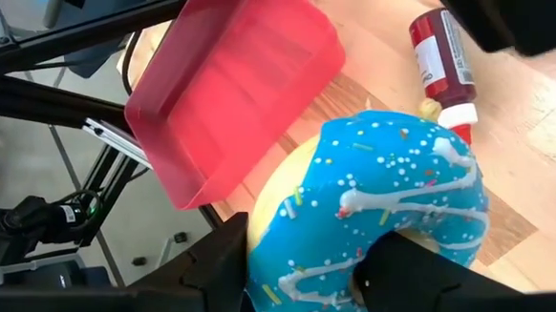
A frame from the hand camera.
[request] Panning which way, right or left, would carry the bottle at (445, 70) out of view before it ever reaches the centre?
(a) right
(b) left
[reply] (b) left
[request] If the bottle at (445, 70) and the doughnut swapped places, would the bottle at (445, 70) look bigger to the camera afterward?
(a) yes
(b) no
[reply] (a) yes
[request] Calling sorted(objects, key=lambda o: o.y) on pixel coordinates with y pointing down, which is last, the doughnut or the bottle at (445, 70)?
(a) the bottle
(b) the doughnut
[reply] (b) the doughnut
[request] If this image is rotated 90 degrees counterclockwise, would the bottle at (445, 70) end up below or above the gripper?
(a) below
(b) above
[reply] (b) above
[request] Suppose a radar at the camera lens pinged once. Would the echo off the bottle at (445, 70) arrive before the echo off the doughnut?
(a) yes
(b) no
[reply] (b) no
